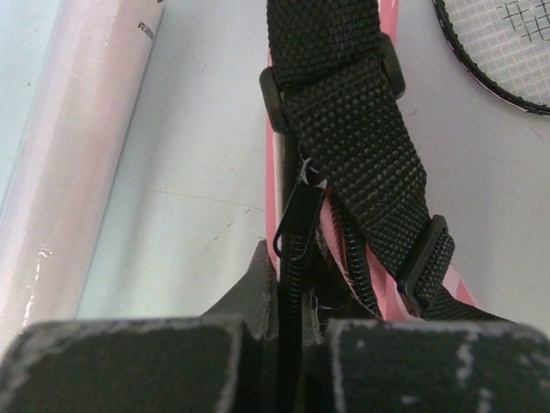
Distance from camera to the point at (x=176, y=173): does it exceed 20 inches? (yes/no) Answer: No.
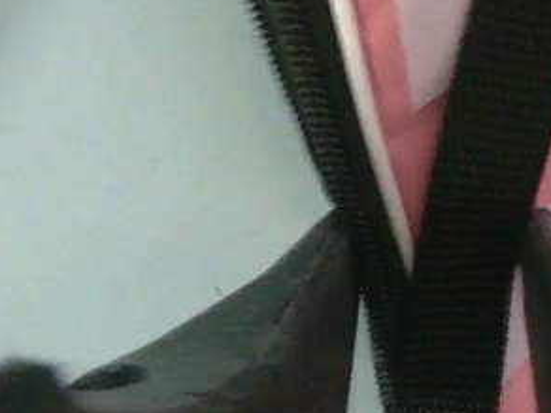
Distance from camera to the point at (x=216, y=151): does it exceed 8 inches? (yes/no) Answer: No.
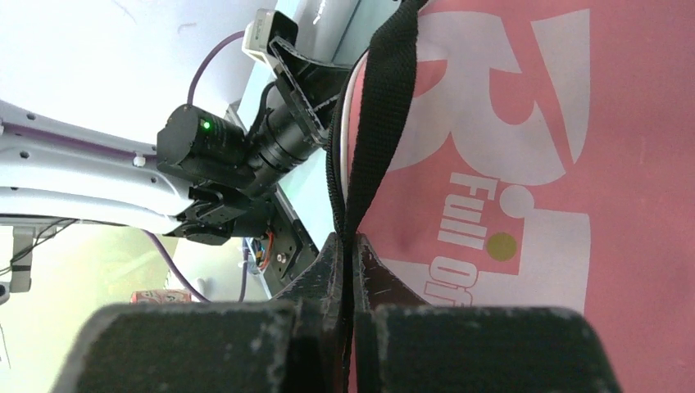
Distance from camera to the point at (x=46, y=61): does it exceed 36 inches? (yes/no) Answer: No.
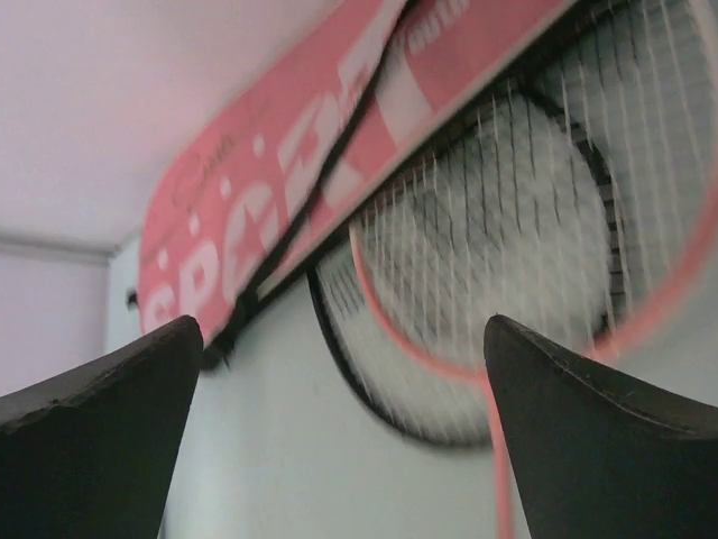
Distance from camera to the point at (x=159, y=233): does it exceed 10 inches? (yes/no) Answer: Yes.
